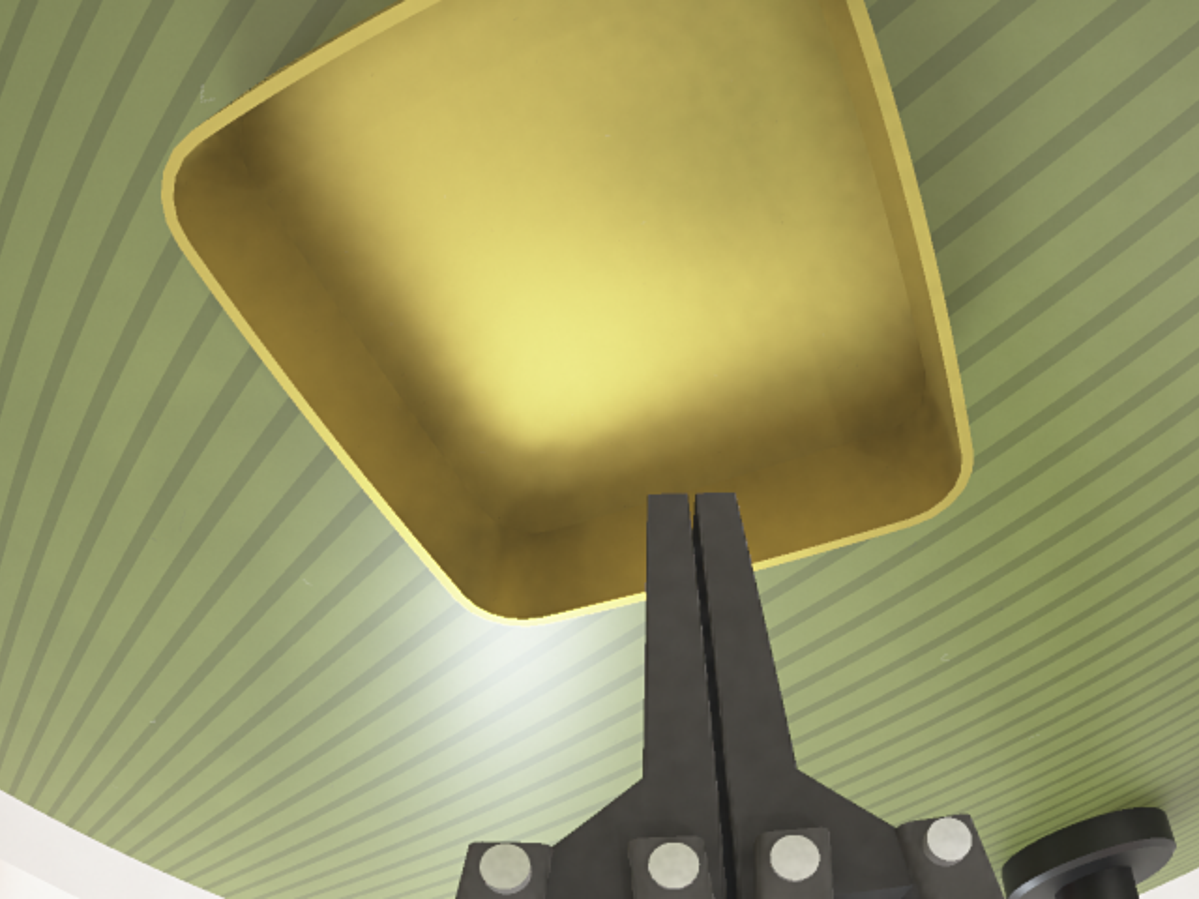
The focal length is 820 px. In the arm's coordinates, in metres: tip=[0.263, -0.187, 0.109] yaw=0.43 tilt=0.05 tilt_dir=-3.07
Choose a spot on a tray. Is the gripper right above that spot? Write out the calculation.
Tray: pixel (589, 281)
Going straight down, the gripper lands at: (679, 324)
Offset right in the picture ≈ -0.017 m
Offset up in the picture ≈ 0.009 m
Picture right, in the arm's axes = (cos(yaw), sin(yaw)) = (cos(0.43), sin(0.43)) = (0.909, 0.417)
Picture up, in the arm's axes = (-sin(yaw), cos(yaw)) = (-0.417, 0.909)
Move = offset right × picture right + offset up × picture up = -0.017 × (0.909, 0.417) + 0.009 × (-0.417, 0.909) = (-0.019, 0.001) m
Target = tip + move = (0.263, -0.187) + (-0.019, 0.001) = (0.244, -0.186) m
Distance to move = √((-0.019)² + 0.001²) = 0.019 m
Lined up (within 0.02 m)? 0.019 < 0.02, so yes
